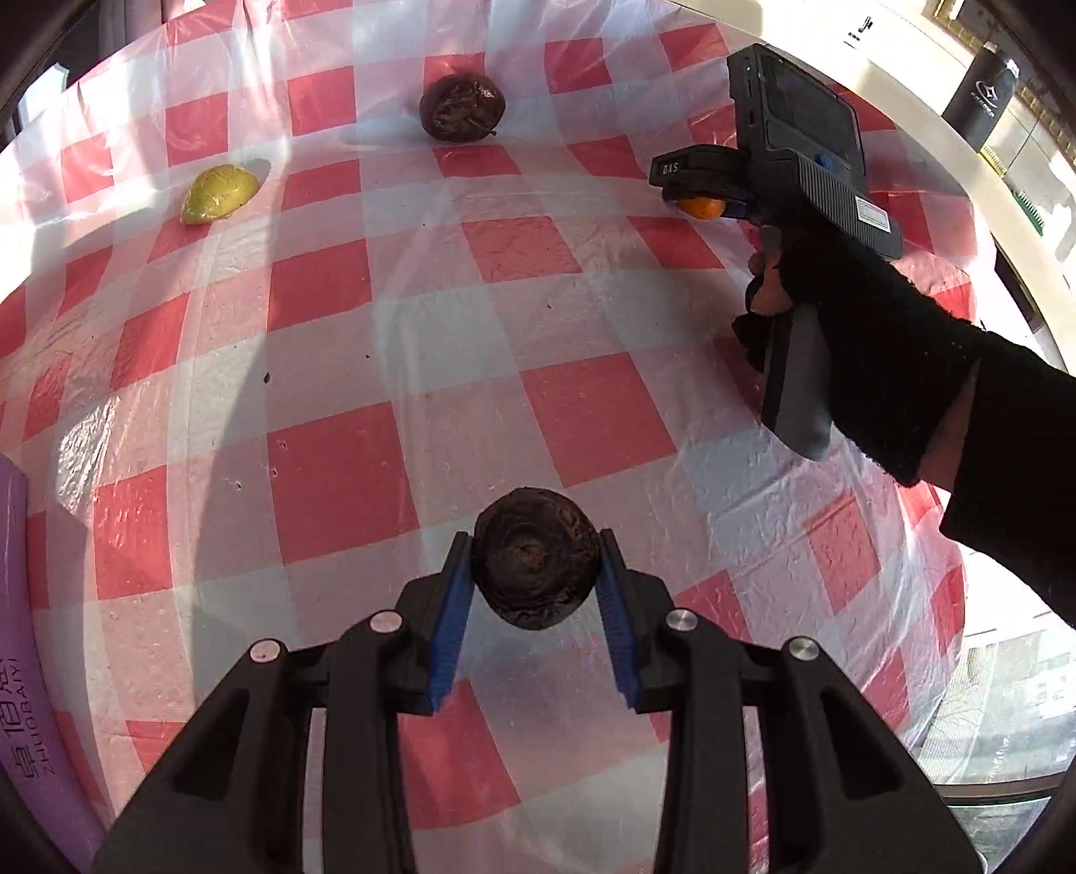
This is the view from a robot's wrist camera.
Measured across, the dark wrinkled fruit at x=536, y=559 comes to 0.04 metres.
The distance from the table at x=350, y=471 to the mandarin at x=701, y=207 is 0.29 metres.
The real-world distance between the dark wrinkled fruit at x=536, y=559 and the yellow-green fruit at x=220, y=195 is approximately 0.30 metres.
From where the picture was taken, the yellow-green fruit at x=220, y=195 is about 0.18 metres away.
